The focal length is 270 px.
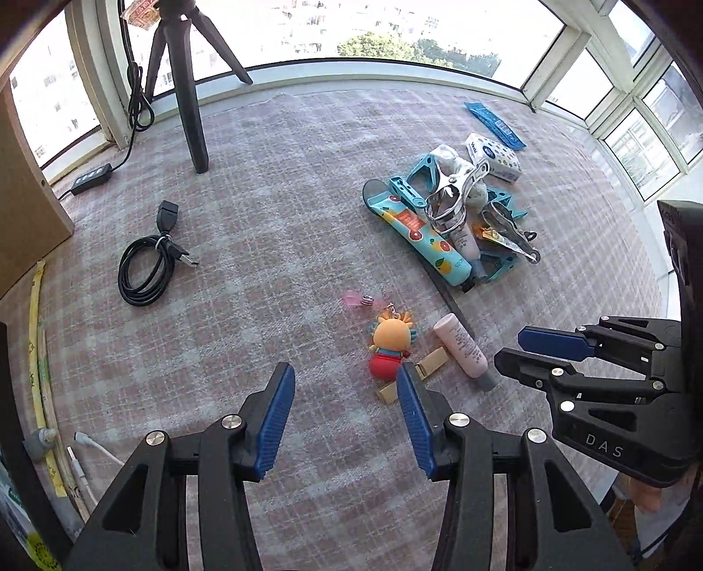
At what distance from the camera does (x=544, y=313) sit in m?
0.237

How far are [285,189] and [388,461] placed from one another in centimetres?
23.8

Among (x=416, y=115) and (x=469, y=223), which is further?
(x=416, y=115)

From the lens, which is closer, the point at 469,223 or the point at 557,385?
the point at 557,385

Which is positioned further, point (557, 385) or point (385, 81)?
point (385, 81)

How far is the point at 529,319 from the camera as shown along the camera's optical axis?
229 mm

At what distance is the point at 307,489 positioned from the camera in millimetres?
152

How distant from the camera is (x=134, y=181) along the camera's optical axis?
0.659 ft

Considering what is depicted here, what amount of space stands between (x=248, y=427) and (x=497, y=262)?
25.4 cm

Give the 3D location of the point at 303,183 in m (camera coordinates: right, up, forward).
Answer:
(-0.040, 0.105, 0.230)

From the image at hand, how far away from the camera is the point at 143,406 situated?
5.76 inches

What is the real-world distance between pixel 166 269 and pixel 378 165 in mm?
221

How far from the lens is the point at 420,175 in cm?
26.1

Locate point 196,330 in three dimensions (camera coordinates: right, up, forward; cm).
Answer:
(-11.0, -2.4, 17.3)

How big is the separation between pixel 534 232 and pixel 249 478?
1.093 ft

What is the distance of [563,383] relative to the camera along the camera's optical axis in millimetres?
94

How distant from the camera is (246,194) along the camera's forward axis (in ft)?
0.709
